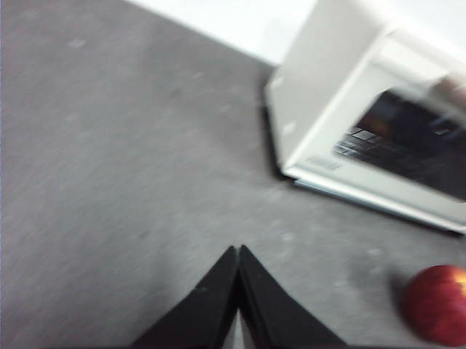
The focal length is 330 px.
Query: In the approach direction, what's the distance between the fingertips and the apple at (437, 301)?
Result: About 15.0 centimeters
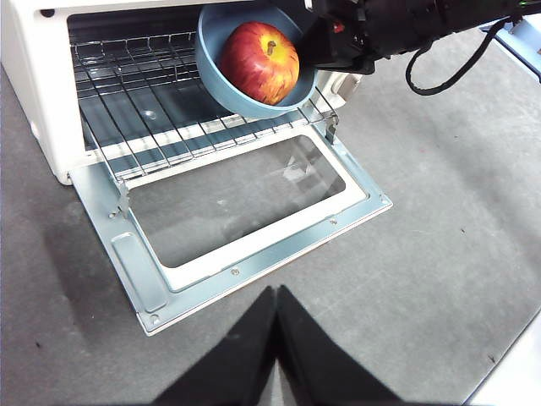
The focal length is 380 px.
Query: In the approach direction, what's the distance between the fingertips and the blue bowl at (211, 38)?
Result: About 28.1 centimeters
